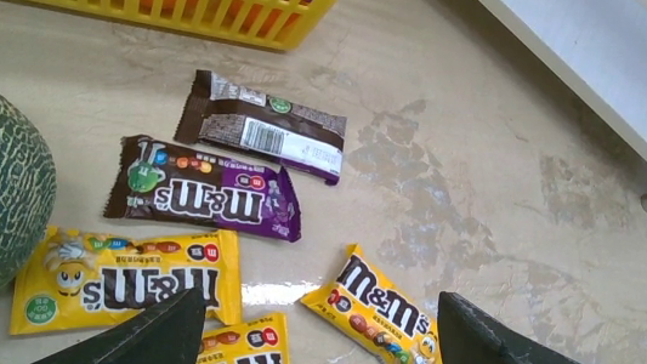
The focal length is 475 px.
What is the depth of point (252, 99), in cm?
35.5
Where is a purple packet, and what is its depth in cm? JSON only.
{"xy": [206, 187], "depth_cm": 32.1}
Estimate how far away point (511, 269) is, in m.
0.441
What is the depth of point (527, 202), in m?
0.477
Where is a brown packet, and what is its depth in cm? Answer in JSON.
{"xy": [262, 125], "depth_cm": 35.3}
